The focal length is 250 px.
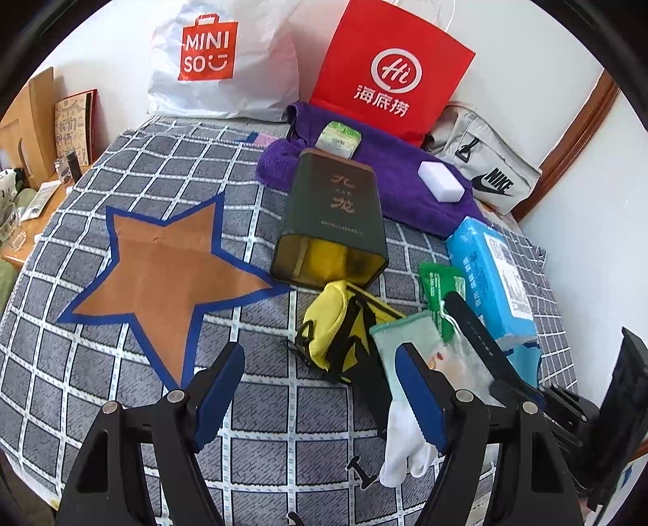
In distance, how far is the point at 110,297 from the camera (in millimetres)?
144

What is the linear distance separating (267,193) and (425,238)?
206 millimetres

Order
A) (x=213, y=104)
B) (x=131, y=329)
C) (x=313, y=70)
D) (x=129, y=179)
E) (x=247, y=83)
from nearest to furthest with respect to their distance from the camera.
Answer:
(x=131, y=329), (x=129, y=179), (x=247, y=83), (x=213, y=104), (x=313, y=70)

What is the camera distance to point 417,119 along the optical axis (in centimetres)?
35.6

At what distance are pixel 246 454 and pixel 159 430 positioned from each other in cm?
10.2

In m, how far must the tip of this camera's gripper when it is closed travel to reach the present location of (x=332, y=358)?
0.040

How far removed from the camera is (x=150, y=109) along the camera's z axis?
27.4cm

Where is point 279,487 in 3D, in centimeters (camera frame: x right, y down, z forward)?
(-2.7, 13.6, 12.1)

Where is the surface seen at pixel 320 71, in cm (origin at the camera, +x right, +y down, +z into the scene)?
(0.1, -34.5, 30.2)

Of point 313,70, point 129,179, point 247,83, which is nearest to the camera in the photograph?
point 129,179

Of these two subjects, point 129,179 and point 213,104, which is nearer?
point 129,179

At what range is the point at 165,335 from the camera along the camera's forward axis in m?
0.149

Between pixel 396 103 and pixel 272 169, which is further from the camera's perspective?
pixel 396 103

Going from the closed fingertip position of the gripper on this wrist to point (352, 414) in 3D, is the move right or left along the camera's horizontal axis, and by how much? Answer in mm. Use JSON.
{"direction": "right", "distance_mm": 24}

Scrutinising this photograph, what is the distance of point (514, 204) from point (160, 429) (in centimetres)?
72.4

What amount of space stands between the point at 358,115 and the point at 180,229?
1.163ft

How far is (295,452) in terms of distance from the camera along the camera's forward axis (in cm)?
13.8

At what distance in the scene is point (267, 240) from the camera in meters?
0.217

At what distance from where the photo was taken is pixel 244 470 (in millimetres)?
121

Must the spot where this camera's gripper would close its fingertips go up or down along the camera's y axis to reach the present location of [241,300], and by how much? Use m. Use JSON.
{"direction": "up", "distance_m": 0.020}

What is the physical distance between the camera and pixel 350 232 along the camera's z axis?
17.0 centimetres

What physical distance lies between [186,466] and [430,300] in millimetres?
238

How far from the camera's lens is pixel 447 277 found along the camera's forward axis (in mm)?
242

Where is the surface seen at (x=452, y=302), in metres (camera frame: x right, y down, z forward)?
(0.123, 0.020, 0.207)

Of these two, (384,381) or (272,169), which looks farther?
(272,169)

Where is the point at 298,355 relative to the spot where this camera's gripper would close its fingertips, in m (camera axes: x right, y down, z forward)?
(-0.015, 0.019, 0.044)

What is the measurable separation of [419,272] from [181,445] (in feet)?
0.830
